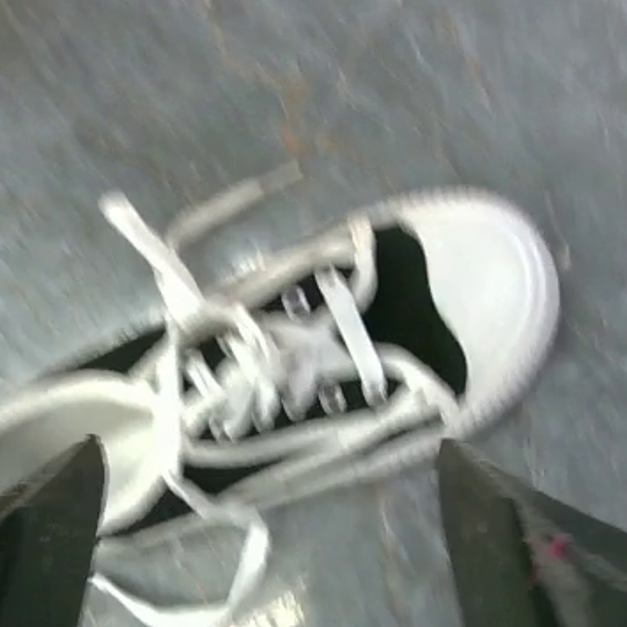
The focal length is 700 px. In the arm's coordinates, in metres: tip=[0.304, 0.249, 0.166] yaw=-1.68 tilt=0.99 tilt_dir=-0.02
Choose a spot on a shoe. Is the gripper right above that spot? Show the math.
Shoe: at (310, 376)
Where the gripper would land: (310, 456)
Offset right in the image ≈ 0.001 m
Offset up in the image ≈ 0.027 m
Image right, in the arm's axes = (cos(yaw), sin(yaw)) = (cos(-1.68), sin(-1.68)) = (-0.109, -0.994)
Image up, in the arm's axes = (-sin(yaw), cos(yaw)) = (0.994, -0.109)
Move = offset right * image right + offset up * image up = 0.001 * (-0.109, -0.994) + 0.027 * (0.994, -0.109) = (0.027, -0.004) m
Goal = tip + move = (0.304, 0.249) + (0.027, -0.004) = (0.331, 0.245) m
Distance to move = sqrt(0.027^2 + (-0.004)^2) = 0.027 m
Lined up (within 0.02 m)? 0.027 >= 0.02, so no
